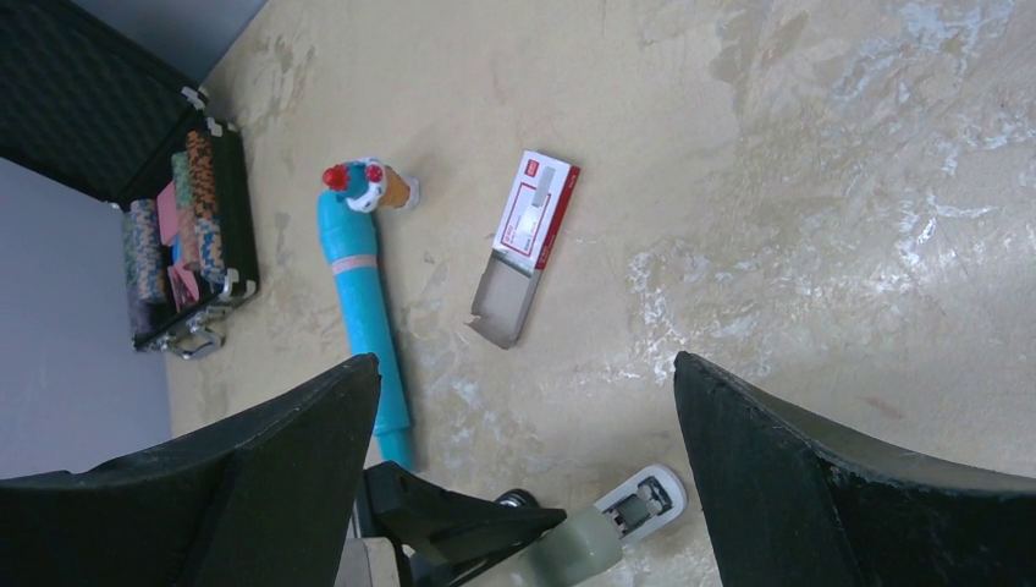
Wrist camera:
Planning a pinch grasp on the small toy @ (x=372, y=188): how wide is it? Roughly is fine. roughly 4 cm
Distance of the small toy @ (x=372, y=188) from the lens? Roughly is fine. roughly 38 cm
